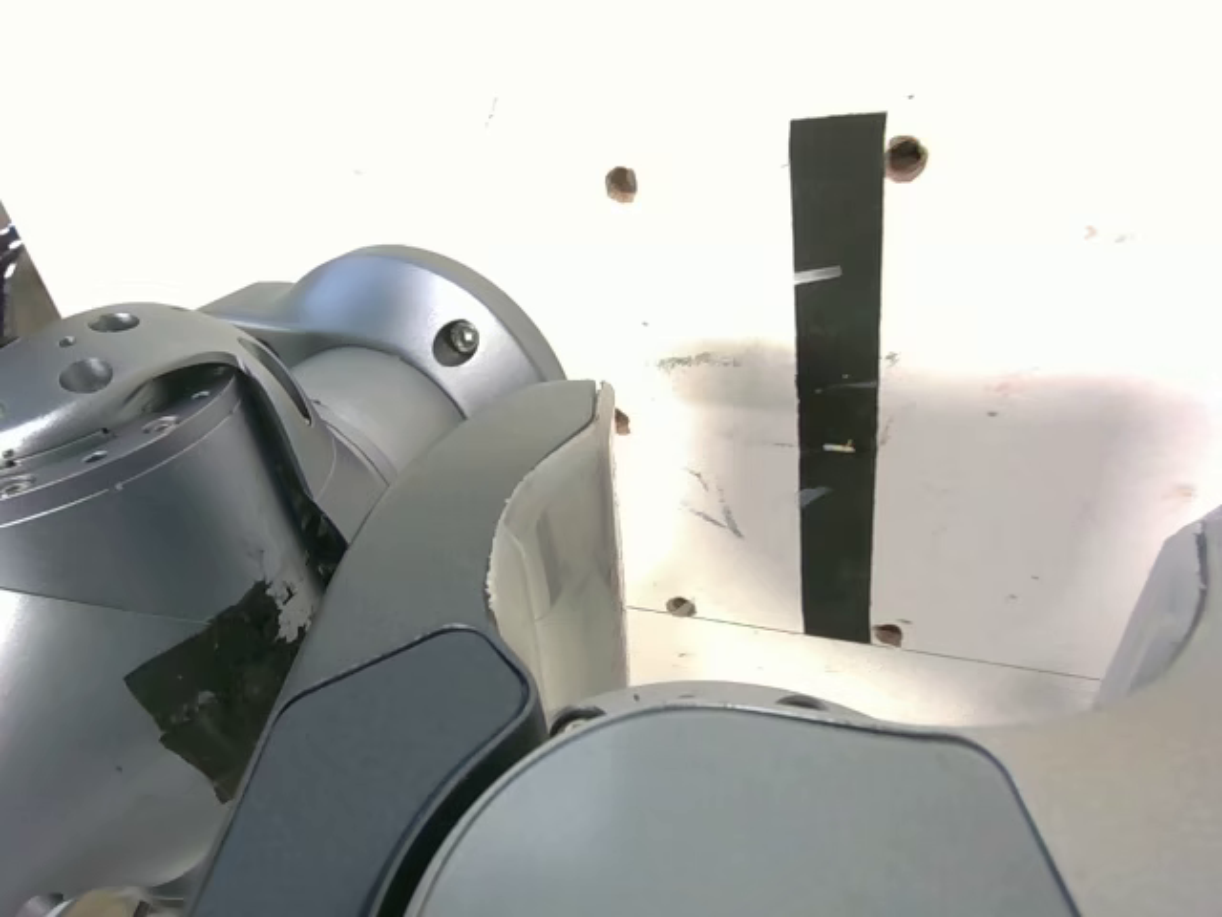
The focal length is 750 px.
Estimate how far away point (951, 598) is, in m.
0.210
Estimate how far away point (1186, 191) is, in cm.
14.4
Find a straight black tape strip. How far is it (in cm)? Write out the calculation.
Pixel: (839, 373)
Edges: (797, 378), (879, 378)
Apparent size = 879 - 797 = 82 px
Real size ~ 2.0 cm
Depth = focal length * real size / apparent size = 750 * 2.0 / 82 = 18.3 cm
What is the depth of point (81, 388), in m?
0.129
